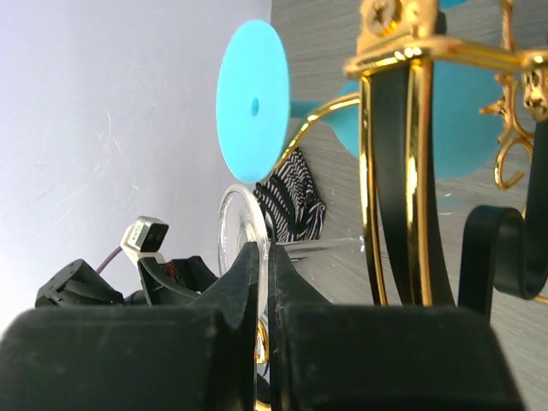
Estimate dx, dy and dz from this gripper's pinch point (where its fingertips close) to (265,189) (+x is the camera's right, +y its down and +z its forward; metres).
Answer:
(-0.005, -0.057, 0.527)

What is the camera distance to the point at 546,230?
11.3 cm

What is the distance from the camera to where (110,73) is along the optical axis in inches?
23.70

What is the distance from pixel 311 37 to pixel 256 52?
454mm

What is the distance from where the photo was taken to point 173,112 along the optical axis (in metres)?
0.677

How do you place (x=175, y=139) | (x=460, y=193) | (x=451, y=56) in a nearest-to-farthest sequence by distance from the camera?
(x=451, y=56), (x=460, y=193), (x=175, y=139)

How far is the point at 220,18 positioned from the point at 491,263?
0.705m

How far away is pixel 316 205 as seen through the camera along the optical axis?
55.8cm

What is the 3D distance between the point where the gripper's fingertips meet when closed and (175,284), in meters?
0.253

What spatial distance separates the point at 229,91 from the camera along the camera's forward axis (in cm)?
18.3

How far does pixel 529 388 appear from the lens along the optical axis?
312mm

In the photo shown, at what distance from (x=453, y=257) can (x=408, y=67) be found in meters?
0.352

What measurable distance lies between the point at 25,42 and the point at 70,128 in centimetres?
14.3

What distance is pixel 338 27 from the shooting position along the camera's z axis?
1.611 ft

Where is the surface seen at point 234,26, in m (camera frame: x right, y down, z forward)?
(-0.072, -0.374, 0.682)

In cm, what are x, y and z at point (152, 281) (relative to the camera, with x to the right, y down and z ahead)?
(-12.8, 7.9, 36.9)

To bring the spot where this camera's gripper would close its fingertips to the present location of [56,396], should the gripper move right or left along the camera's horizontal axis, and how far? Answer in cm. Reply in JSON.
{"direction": "left", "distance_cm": 1.7}

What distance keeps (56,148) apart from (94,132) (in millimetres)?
70

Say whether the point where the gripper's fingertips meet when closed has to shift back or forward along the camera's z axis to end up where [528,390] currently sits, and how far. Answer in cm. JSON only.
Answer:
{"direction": "forward", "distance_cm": 16.3}

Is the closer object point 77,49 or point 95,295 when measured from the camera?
point 95,295

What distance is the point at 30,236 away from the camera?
61.8 centimetres

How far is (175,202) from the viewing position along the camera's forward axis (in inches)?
29.01

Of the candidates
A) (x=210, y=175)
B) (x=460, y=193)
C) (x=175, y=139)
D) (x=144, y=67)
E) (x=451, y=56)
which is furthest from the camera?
(x=210, y=175)

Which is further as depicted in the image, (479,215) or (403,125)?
(479,215)

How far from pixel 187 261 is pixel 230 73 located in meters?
0.343

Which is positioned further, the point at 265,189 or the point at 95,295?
the point at 265,189

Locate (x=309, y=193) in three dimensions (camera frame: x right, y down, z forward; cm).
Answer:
(6.7, -2.7, 56.3)
